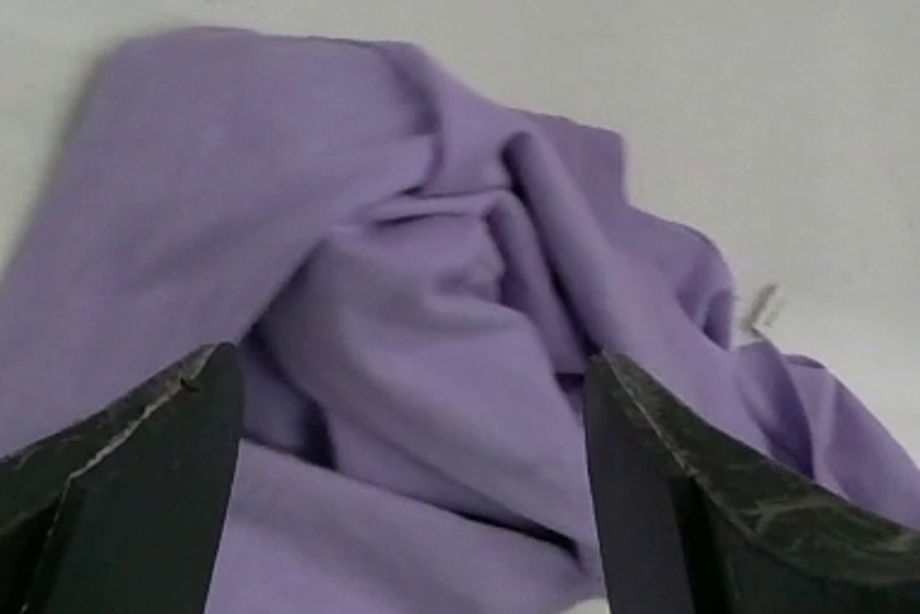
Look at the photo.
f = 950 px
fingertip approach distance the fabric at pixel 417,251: 104mm.
